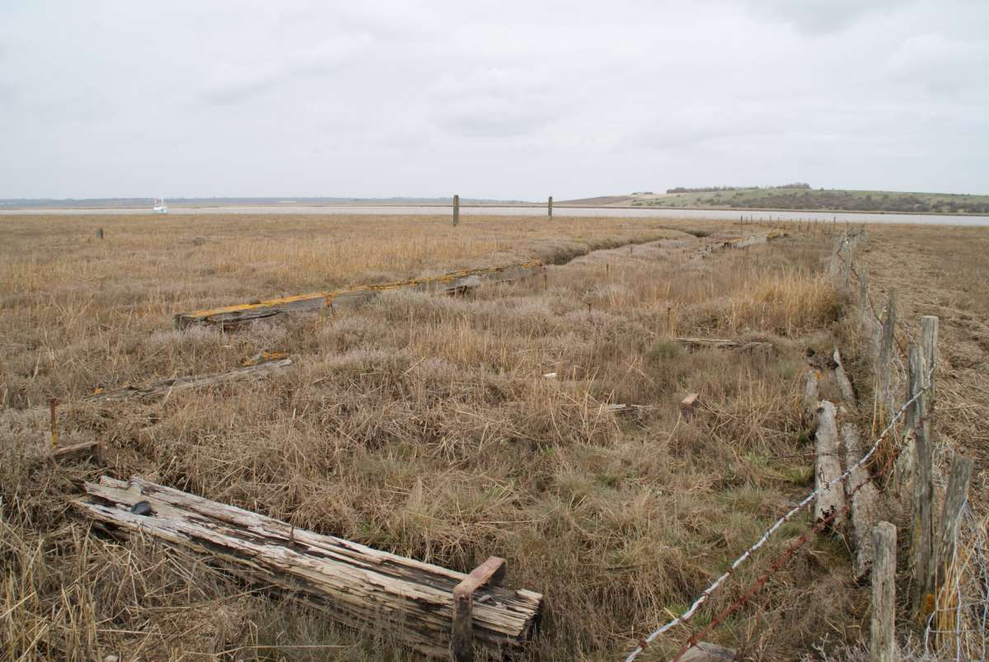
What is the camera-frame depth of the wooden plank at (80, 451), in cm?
429.3
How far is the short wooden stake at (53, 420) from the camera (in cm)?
433.2
